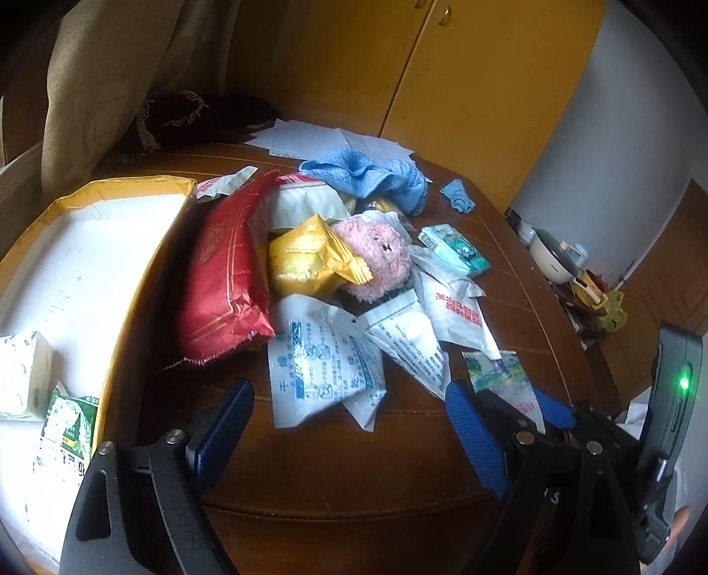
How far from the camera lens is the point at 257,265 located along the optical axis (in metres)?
0.131

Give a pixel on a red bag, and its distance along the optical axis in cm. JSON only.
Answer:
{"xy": [225, 274], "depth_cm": 12.0}

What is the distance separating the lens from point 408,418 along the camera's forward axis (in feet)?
0.530

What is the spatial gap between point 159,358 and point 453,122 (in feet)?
2.365

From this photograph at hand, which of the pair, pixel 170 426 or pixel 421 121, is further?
pixel 421 121

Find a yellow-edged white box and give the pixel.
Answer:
[89, 247]

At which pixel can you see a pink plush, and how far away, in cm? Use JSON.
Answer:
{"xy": [380, 256], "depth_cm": 17.0}

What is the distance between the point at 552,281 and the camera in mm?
974

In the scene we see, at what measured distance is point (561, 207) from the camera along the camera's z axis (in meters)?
1.263

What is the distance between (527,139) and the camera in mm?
521

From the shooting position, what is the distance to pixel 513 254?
1.305 feet

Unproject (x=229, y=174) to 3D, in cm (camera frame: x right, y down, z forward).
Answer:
(-15.2, -16.6, 29.3)

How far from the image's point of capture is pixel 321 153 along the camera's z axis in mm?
411

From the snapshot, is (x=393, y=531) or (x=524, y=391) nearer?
(x=393, y=531)

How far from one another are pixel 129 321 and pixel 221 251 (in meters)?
0.061

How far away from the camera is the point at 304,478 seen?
4.74 inches

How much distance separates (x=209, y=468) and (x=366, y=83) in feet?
2.232

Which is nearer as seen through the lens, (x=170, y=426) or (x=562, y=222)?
(x=170, y=426)

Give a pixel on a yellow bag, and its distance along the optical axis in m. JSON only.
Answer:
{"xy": [305, 261], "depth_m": 0.151}

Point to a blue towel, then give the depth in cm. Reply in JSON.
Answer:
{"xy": [367, 176], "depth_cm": 27.0}

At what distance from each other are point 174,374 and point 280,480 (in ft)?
0.277

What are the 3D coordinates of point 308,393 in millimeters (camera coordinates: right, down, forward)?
(-19, 41, 120)
